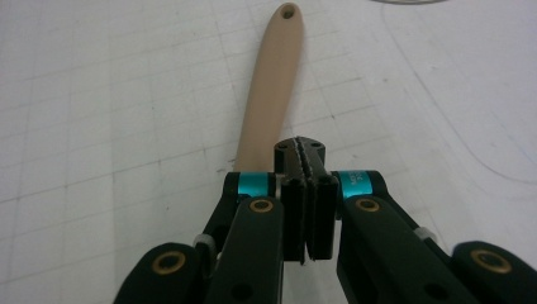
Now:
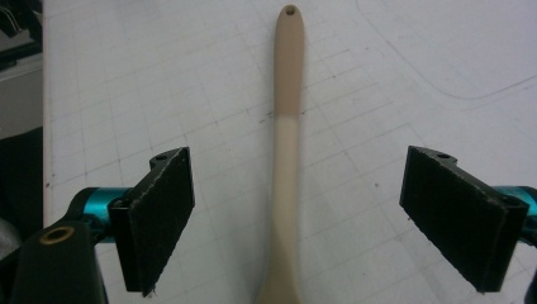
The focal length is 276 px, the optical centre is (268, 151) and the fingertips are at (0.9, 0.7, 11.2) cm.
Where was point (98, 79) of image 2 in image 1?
[24, 72]
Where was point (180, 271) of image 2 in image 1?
out of view
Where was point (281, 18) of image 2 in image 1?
[274, 20]
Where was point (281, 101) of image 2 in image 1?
[249, 143]
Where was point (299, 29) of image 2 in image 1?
[296, 39]
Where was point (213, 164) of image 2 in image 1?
[141, 226]
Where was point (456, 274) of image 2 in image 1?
out of view
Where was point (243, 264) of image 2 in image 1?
out of view
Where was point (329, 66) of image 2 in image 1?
[329, 100]
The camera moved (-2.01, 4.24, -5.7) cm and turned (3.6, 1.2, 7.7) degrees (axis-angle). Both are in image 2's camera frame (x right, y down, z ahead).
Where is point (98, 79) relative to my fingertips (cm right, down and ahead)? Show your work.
In image 1: (24, 72)
Lens distortion: small
With the camera's turn undone = (24, 72) rotated by (-3.6, -1.2, -7.7) degrees = (9, 123)
Shift in x = 9 - 98 = -89 px
Pixels from centre = 9 - 268 = -259 px
Depth = (focal length * move right - pixels from centre * move ahead) / shift = (276 * (-2.01) - (-259) * (-5.7)) / (-89) = (-554.76 - 1476.3) / (-89) = -2031.06 / (-89) = 22.8 cm
Right of the camera ~ -14.2 cm
Down from the camera ~ -6.1 cm
Offset = (right, down, depth) - fingertips = (-14.2, -6.1, 22.8) - (0.9, 0.7, 11.2) = (-15.1, -6.8, 11.6) cm
Between the fingers? no
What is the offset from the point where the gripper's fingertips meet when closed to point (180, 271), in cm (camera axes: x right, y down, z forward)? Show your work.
In image 1: out of view, so can't triangulate
Depth ~ 15.2 cm
Right of the camera = (x - centre x) * depth / focal length = (180 - 268) * 15.2 / 276 = -4.8 cm
Down from the camera = (y - centre y) * depth / focal length = (271 - 151) * 15.2 / 276 = 6.6 cm
Offset = (right, down, depth) - fingertips = (-4.8, 6.6, 15.2) - (0.9, 0.7, 11.2) = (-5.7, 5.9, 4.0) cm
Between the fingers? no
